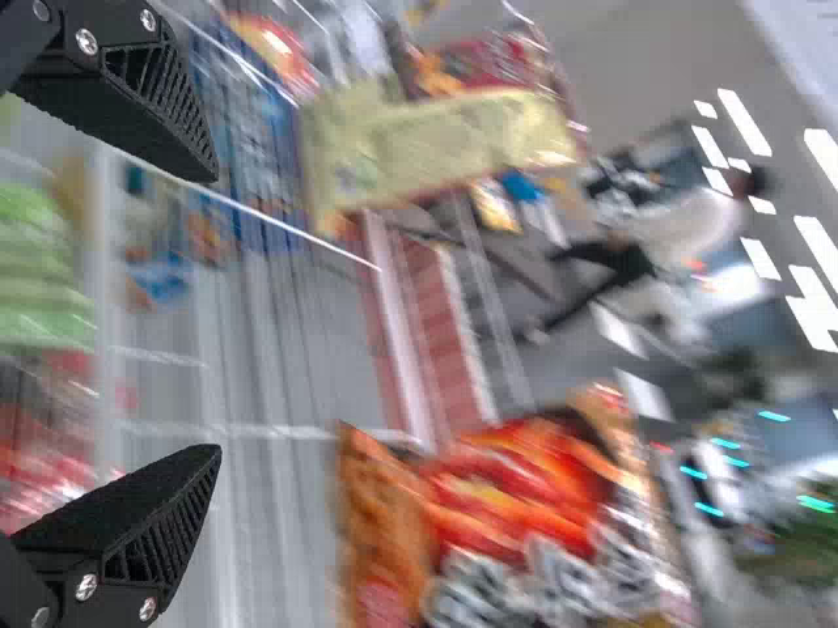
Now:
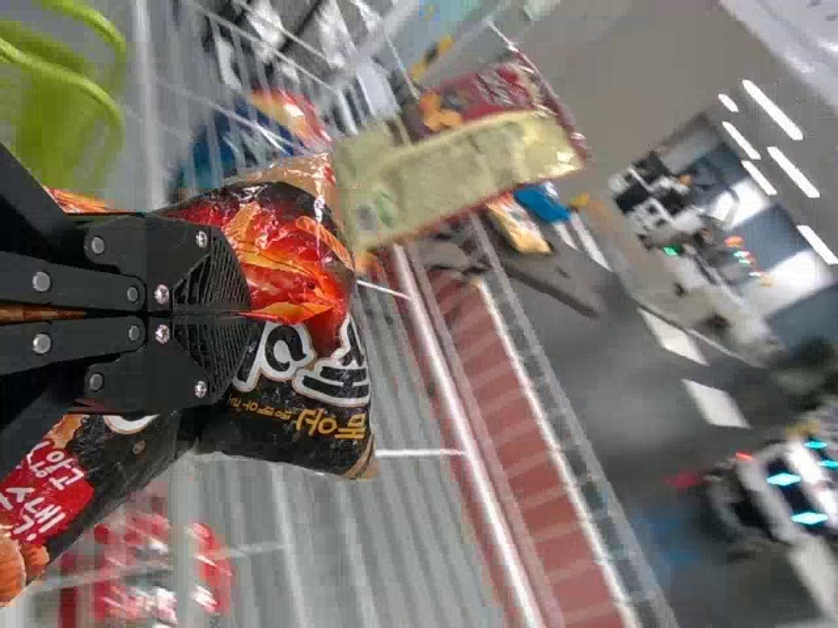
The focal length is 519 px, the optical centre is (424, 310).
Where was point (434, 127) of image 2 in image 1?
[429, 90]
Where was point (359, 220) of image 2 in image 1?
[335, 178]
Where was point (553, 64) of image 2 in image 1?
[549, 39]
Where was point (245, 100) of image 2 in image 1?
[222, 19]
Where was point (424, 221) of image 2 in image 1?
[406, 189]
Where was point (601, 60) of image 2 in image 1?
[598, 44]
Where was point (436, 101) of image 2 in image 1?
[435, 62]
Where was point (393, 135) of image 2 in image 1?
[384, 92]
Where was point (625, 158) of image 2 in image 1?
[603, 148]
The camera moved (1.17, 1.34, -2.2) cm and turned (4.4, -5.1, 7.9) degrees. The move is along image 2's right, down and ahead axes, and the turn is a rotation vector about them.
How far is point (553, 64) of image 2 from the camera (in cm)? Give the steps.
Same point in image 1: (549, 39)
Lens distortion: small
Without the rotation = (549, 39) rotated by (-4.4, 5.1, -7.9) degrees = (558, 65)
Shift in x = 558 - 553 = 5 px, too small to triangulate
Estimated depth ≈ 184.7 cm
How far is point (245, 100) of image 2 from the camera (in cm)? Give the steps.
Same point in image 1: (222, 19)
Lens distortion: small
Without the rotation = (222, 19) rotated by (-4.4, 5.1, -7.9) degrees = (247, 102)
Shift in x = 247 - 245 = 2 px, too small to triangulate
Estimated depth ≈ 58.2 cm
